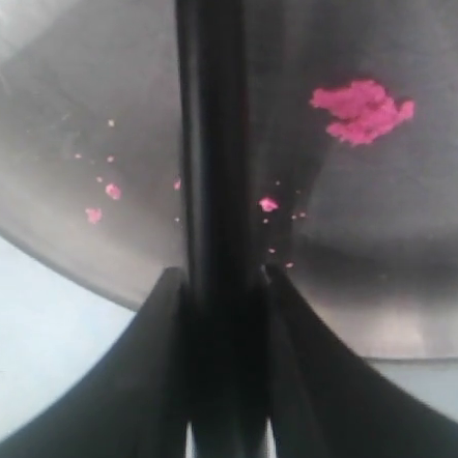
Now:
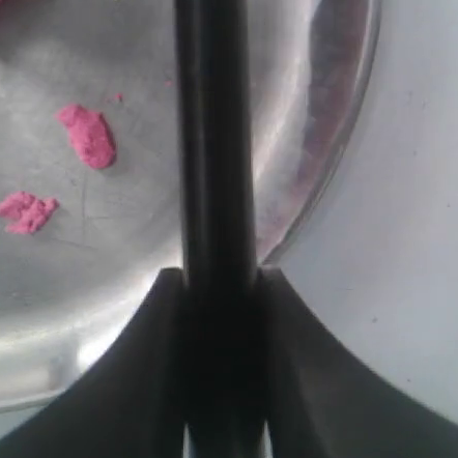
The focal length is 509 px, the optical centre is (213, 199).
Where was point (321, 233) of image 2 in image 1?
out of view
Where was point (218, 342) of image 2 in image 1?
on the gripper
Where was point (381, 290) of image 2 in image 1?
out of view
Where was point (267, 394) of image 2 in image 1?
on the gripper
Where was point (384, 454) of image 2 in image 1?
on the gripper
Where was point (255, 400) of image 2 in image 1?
on the gripper
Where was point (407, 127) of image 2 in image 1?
out of view
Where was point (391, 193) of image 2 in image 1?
out of view
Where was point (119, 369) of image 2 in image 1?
on the gripper
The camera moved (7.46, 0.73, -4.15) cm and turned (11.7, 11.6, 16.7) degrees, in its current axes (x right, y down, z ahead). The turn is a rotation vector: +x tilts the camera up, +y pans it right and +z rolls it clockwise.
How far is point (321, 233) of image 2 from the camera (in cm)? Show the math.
In image 1: out of view, so can't triangulate
Estimated depth ≈ 17.5 cm
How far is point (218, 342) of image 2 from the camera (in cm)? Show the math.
In image 1: it moves with the camera, so can't triangulate
Estimated depth ≈ 9.8 cm
